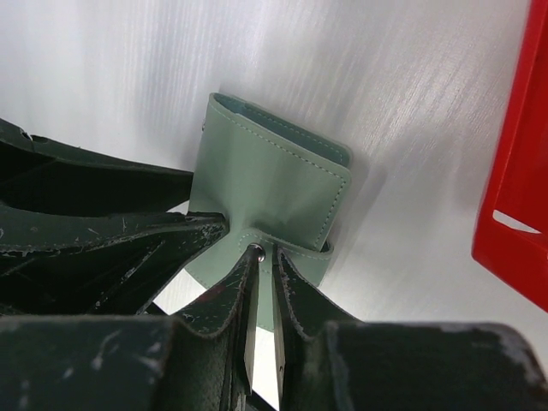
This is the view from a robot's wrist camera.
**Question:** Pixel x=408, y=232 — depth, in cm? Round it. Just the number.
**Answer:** 14

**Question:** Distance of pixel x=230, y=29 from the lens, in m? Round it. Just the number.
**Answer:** 0.15

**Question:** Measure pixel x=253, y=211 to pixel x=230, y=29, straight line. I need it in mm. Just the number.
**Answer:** 85

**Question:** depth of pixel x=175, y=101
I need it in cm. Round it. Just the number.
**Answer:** 19

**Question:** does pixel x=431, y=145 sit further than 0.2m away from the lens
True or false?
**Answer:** False

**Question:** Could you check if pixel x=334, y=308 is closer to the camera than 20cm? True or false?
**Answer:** True

